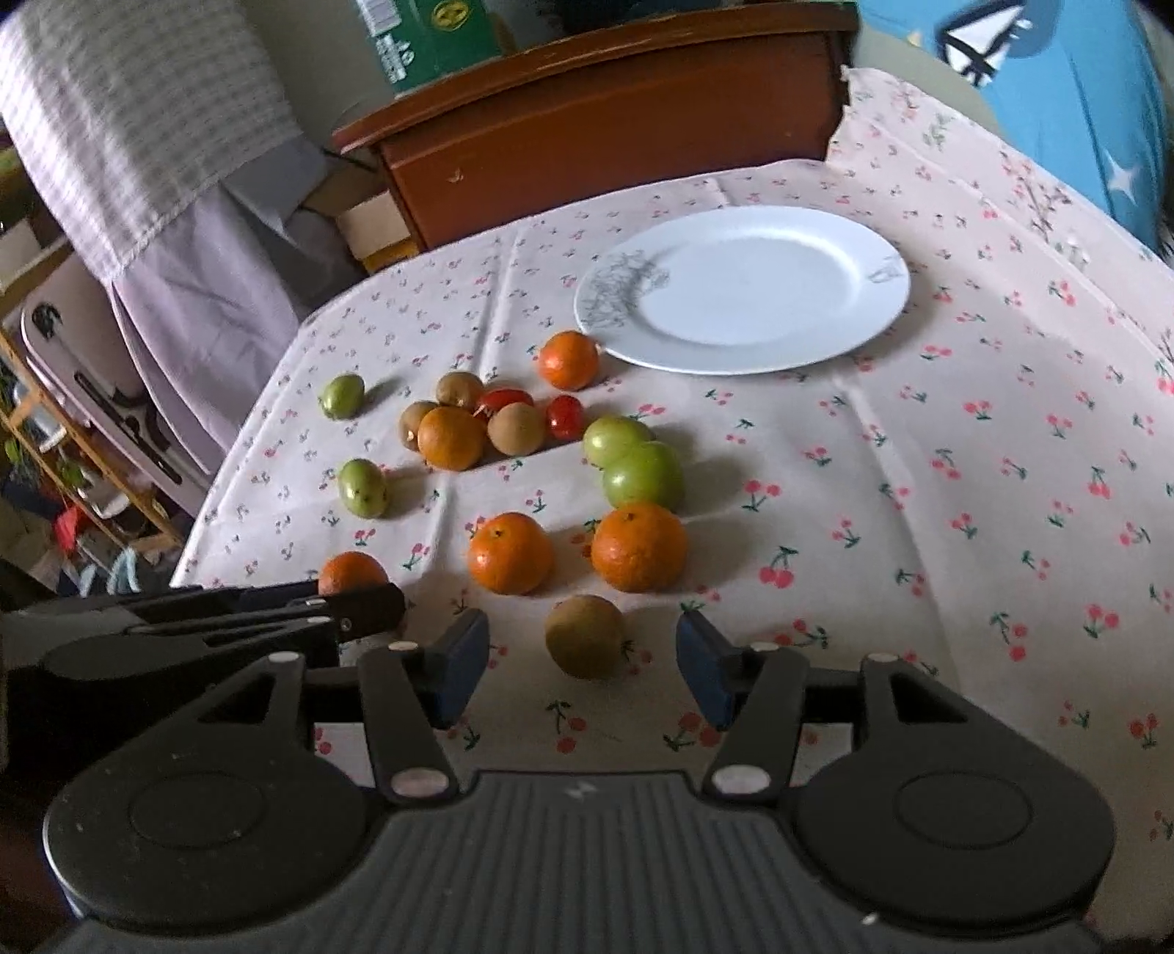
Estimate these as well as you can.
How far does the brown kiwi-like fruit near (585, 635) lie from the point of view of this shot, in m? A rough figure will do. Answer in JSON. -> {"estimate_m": 0.16}
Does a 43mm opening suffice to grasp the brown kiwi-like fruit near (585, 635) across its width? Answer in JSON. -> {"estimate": true}
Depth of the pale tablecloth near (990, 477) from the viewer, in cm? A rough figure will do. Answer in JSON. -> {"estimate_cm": 17}
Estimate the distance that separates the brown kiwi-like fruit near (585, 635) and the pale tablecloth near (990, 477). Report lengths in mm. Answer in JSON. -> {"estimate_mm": 170}
